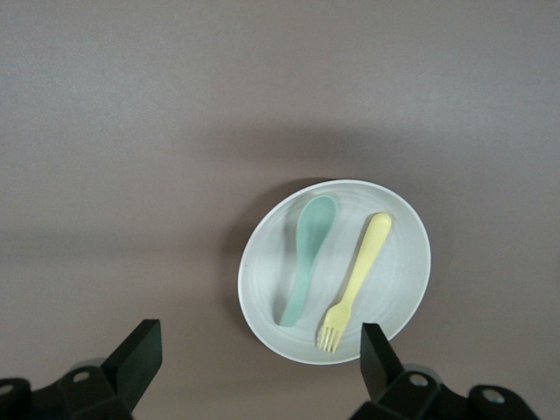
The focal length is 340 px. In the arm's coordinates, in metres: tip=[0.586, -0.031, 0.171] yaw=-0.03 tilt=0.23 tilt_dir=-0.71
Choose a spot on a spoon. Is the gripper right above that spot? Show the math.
Spoon: at (318, 216)
Where the gripper would land: (239, 236)
Gap right in the picture ≈ 0.075 m
Gap up in the picture ≈ 0.020 m
Picture right, in the arm's axes = (cos(yaw), sin(yaw)) = (cos(-0.03), sin(-0.03)) = (1.000, -0.030)
Picture up, in the arm's axes = (-sin(yaw), cos(yaw)) = (0.030, 1.000)
Move = gap right × picture right + gap up × picture up = 0.075 × (1.000, -0.030) + 0.020 × (0.030, 1.000) = (0.076, 0.018) m
New position = tip + move = (0.586, -0.031) + (0.076, 0.018) = (0.662, -0.013) m
Distance to move = √(0.076² + 0.018²) = 0.078 m
Lined up (within 0.02 m)? 0.078 ≥ 0.02, so no
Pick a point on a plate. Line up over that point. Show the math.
Plate: at (388, 301)
Where the gripper would land: (239, 236)
Gap right in the picture ≈ 0.162 m
Gap up in the picture ≈ -0.087 m
Picture right, in the arm's axes = (cos(yaw), sin(yaw)) = (cos(-0.03), sin(-0.03)) = (1.000, -0.030)
Picture up, in the arm's axes = (-sin(yaw), cos(yaw)) = (0.030, 1.000)
Move = gap right × picture right + gap up × picture up = 0.162 × (1.000, -0.030) + (-0.087) × (0.030, 1.000) = (0.159, -0.092) m
New position = tip + move = (0.586, -0.031) + (0.159, -0.092) = (0.745, -0.123) m
Distance to move = √(0.159² + (-0.092)²) = 0.184 m
Lined up before moving (within 0.02 m)? 0.184 ≥ 0.02, so no
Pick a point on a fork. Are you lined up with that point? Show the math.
Fork: at (337, 317)
Where the gripper would land: (239, 236)
Gap right in the picture ≈ 0.101 m
Gap up in the picture ≈ -0.097 m
Picture right, in the arm's axes = (cos(yaw), sin(yaw)) = (cos(-0.03), sin(-0.03)) = (1.000, -0.030)
Picture up, in the arm's axes = (-sin(yaw), cos(yaw)) = (0.030, 1.000)
Move = gap right × picture right + gap up × picture up = 0.101 × (1.000, -0.030) + (-0.097) × (0.030, 1.000) = (0.098, -0.100) m
New position = tip + move = (0.586, -0.031) + (0.098, -0.100) = (0.684, -0.131) m
Distance to move = √(0.098² + (-0.100)²) = 0.140 m
Lined up (within 0.02 m)? 0.140 ≥ 0.02, so no
